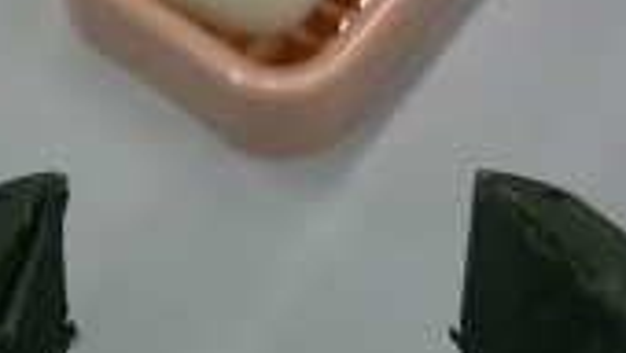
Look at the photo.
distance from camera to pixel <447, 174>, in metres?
Approximately 0.209 m.
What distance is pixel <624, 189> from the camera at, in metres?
It's about 0.211 m away.
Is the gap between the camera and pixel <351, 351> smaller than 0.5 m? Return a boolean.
true
